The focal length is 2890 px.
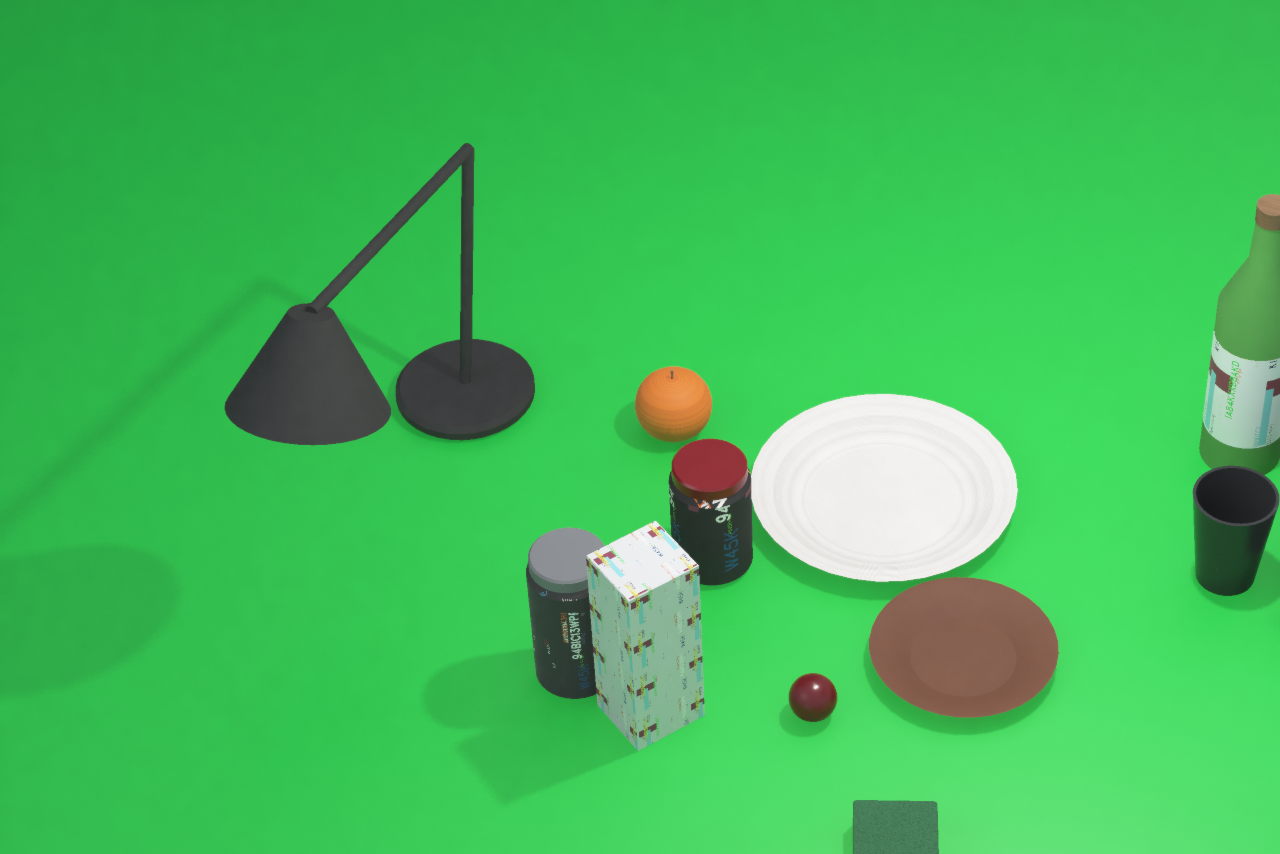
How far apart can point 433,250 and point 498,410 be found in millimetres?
278

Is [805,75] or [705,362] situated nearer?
[705,362]

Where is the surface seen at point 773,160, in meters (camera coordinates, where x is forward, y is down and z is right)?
(3.099, -0.286, 0.143)

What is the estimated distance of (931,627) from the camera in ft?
8.518

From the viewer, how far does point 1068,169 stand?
10.063ft

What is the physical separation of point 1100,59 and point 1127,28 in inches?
2.64

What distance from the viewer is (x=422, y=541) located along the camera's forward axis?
106.58 inches

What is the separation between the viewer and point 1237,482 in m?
2.598

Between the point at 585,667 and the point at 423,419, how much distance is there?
1.274 feet

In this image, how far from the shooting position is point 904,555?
266.0 centimetres

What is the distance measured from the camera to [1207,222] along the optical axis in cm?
299.5

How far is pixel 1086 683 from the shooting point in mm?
2546

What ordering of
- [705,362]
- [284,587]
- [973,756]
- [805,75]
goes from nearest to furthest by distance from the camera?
[973,756] < [284,587] < [705,362] < [805,75]

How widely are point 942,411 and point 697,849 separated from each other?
559mm

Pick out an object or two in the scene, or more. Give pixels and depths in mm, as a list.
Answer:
- ball (812, 697): 2498 mm
- jar (712, 508): 2574 mm

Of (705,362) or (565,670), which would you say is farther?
(705,362)

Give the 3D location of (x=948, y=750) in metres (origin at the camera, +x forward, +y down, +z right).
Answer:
(2.498, 0.279, 0.266)

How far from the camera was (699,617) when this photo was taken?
244.9cm
